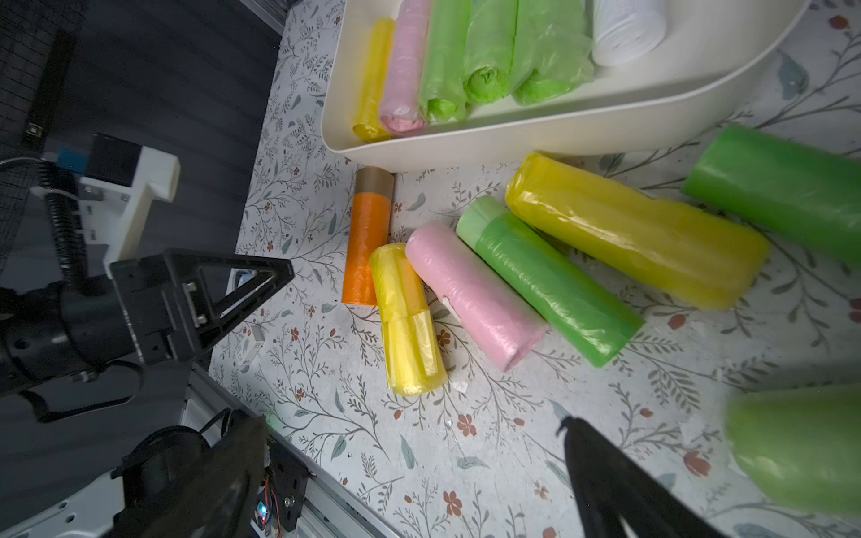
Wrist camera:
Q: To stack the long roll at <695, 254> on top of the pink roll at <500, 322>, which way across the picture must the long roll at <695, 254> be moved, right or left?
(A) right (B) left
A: (B) left
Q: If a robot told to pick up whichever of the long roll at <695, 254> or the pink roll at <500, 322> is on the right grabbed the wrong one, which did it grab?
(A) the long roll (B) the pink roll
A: (B) the pink roll
